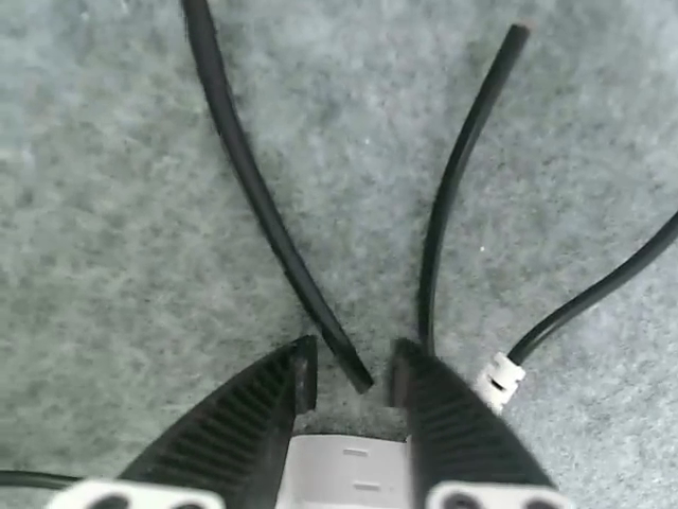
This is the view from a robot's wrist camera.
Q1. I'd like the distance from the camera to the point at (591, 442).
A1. roughly 17.8 centimeters

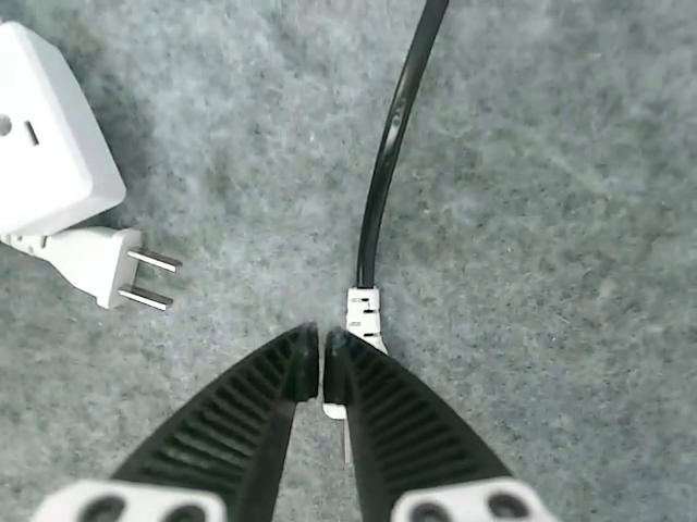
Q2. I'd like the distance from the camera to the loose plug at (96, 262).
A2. roughly 14.0 centimeters

